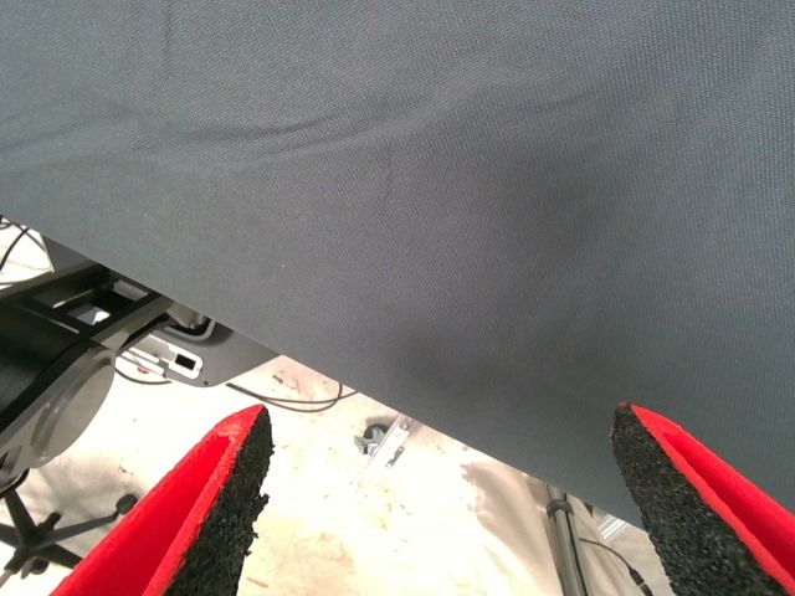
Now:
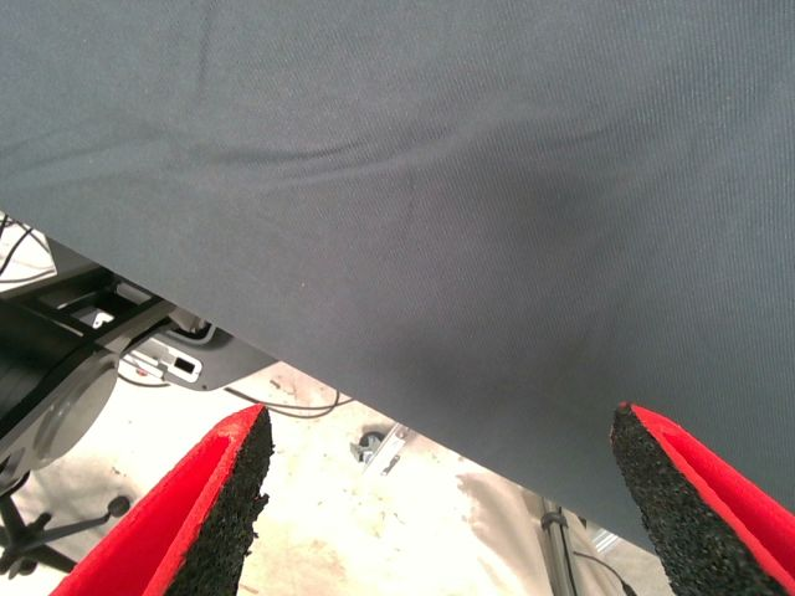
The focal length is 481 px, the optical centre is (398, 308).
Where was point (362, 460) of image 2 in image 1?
[366, 452]
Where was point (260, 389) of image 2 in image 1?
[262, 384]
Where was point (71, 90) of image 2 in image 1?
[33, 68]
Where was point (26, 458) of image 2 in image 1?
[24, 456]
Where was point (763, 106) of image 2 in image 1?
[751, 61]
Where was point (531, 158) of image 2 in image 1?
[511, 125]
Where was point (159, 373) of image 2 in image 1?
[160, 370]
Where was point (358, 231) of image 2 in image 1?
[337, 208]
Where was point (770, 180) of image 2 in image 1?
[761, 140]
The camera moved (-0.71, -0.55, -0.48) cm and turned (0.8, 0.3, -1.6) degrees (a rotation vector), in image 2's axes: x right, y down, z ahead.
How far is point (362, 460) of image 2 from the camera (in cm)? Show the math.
In image 1: (366, 452)
Lens distortion: small
With the camera's turn undone = (366, 452) rotated by (-0.8, -0.3, 1.6) degrees = (359, 458)
Shift in x = 359 - 362 = -3 px, too small to triangulate
Depth ≈ 164.7 cm
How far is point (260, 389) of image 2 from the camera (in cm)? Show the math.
In image 1: (262, 384)
Lens distortion: small
With the camera's turn undone = (262, 384) rotated by (-0.8, -0.3, 1.6) degrees = (257, 387)
Shift in x = 257 - 260 = -3 px, too small to triangulate
Depth ≈ 168.4 cm
